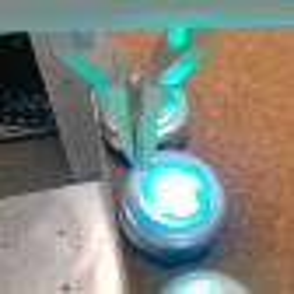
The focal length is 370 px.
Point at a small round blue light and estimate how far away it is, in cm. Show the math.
Position in the image: (173, 194)
Edges: (141, 194), (208, 194)
Span in the image = 208 − 141 = 67 px
True span ≈ 4.0 cm
Distance from the camera = focal length × true span / span in the image = 370 × 4.0 / 67 = 22.1 cm
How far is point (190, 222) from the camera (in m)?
0.214
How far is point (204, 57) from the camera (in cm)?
34.8
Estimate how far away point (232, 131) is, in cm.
30.1
